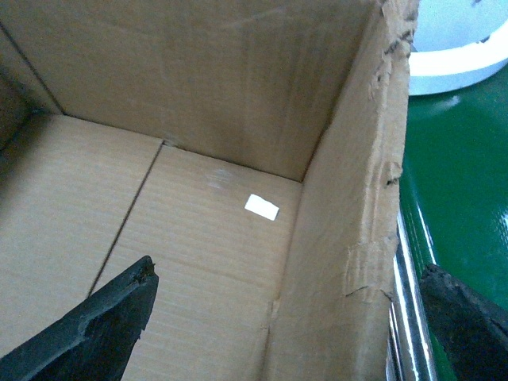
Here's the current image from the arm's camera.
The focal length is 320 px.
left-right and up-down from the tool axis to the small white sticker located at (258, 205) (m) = left: 0.012 / down: 0.089
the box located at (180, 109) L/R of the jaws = left
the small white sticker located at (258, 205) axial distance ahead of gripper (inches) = 7.1
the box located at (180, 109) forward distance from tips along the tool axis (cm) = 19.4
